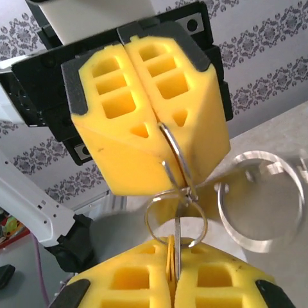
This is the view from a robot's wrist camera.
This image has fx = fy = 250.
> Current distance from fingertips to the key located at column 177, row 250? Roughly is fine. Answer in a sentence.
The fingertips are 17 millimeters from the key located at column 177, row 250.
